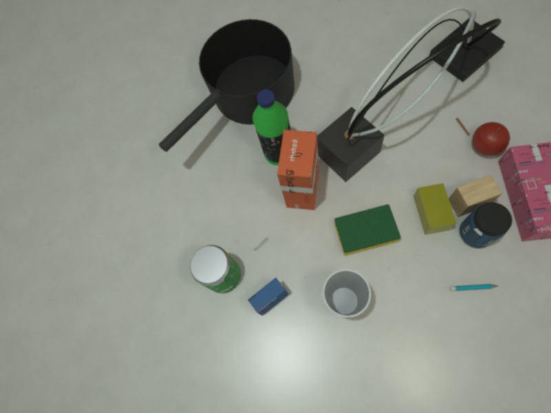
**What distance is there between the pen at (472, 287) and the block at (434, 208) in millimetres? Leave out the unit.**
159

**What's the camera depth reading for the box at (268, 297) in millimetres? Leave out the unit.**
742

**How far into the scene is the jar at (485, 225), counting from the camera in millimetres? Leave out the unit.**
709

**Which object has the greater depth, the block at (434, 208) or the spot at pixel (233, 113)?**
spot at pixel (233, 113)

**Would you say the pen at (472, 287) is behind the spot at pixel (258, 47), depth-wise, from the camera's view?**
no

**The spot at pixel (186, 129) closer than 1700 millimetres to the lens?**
yes

